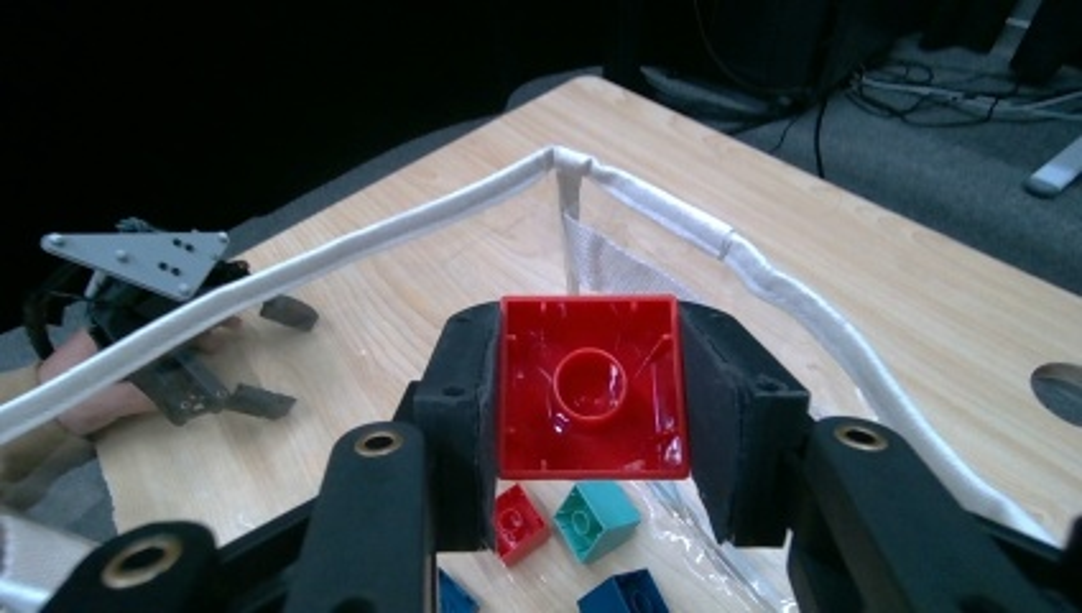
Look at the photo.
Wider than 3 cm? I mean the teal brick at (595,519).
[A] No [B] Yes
B
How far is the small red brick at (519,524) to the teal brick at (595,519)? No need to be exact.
4 cm
